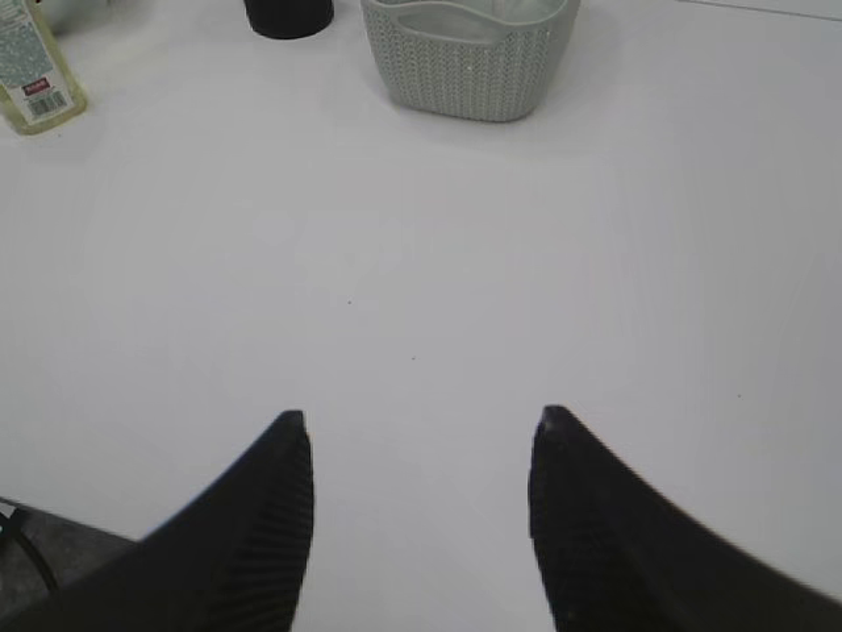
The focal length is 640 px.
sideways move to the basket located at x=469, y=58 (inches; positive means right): +1.7
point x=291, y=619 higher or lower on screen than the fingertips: lower
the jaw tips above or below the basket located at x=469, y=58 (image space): below
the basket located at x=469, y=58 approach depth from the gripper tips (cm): 37.8
